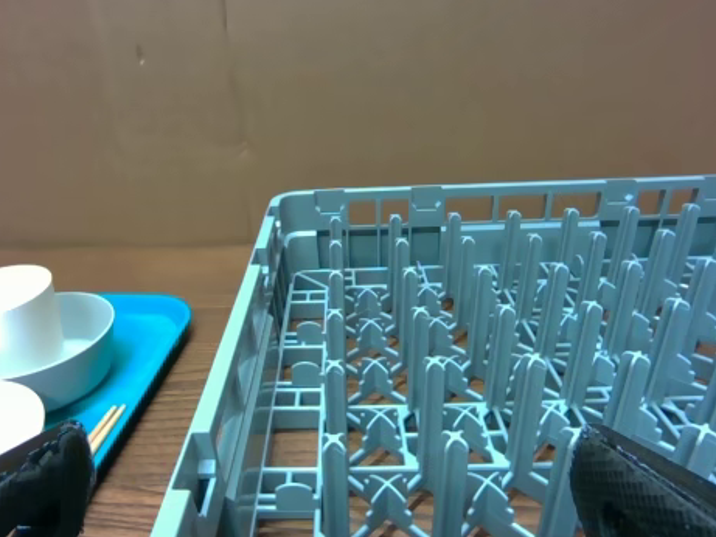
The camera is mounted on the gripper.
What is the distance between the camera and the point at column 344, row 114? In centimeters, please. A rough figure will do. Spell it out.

fifty-seven centimetres

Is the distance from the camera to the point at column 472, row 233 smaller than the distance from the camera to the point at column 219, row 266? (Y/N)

Y

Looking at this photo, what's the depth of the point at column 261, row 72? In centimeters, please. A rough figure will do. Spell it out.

fifty-five centimetres

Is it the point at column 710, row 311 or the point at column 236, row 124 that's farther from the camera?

the point at column 236, row 124

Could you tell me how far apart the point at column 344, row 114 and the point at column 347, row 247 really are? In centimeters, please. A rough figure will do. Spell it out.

seventeen centimetres

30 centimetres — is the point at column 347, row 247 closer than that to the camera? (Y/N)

N

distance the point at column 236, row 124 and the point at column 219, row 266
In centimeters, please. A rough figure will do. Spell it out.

seventeen centimetres

